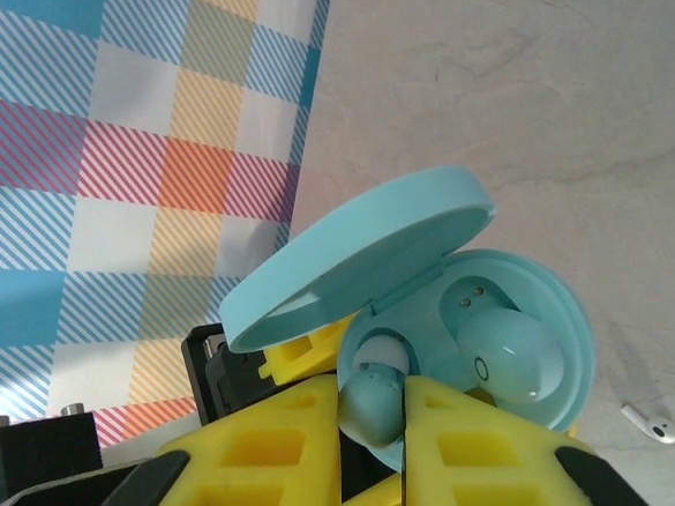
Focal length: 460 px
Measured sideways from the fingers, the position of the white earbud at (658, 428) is 17.2 centimeters right.
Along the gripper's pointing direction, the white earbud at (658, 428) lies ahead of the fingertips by 12.0 centimeters.
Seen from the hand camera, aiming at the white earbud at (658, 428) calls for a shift down.
